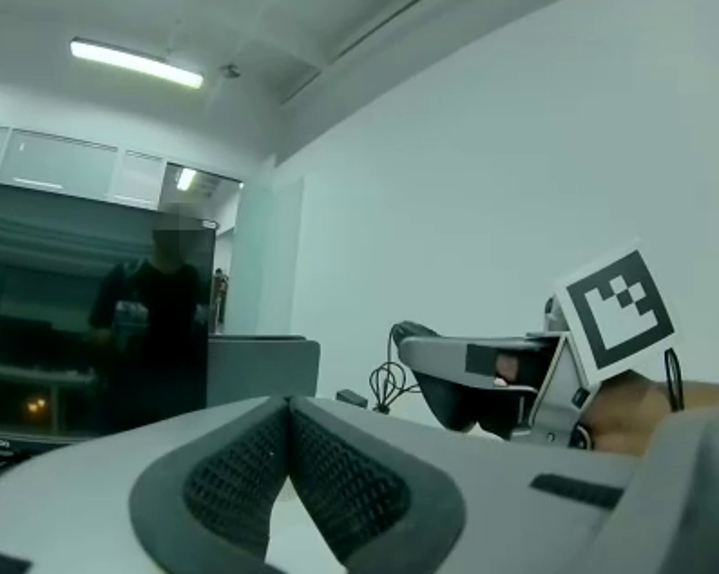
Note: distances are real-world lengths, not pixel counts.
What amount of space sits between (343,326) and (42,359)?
75.68 inches

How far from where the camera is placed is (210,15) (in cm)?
176.0

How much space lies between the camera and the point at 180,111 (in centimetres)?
257.9

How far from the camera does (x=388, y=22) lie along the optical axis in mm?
2226

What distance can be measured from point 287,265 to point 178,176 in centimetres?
190.0

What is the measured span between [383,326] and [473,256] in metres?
0.73

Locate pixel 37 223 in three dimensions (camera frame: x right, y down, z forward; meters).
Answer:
(-0.438, -0.083, 0.207)

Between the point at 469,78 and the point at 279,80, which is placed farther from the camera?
the point at 279,80

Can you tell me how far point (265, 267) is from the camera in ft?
8.44

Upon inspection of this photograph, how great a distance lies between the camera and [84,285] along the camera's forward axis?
26.1 centimetres

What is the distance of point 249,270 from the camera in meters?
2.73

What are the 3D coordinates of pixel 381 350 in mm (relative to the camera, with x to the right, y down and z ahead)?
(150, 421, 1845)

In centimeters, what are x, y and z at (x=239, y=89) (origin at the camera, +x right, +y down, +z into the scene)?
(-160.8, -291.1, 314.0)

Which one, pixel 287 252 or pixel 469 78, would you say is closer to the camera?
pixel 469 78

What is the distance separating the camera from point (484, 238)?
1.44m

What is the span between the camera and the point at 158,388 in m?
0.34

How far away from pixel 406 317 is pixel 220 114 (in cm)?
353.9

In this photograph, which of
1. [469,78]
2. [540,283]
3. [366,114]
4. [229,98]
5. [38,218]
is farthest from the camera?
[229,98]

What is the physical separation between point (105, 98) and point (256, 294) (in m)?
3.07

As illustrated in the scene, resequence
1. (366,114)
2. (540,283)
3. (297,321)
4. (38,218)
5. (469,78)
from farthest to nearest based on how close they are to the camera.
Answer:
(297,321) > (366,114) > (469,78) > (540,283) > (38,218)

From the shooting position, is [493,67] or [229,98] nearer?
[493,67]

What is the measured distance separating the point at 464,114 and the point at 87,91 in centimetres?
396.1

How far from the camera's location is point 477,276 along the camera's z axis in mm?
1458
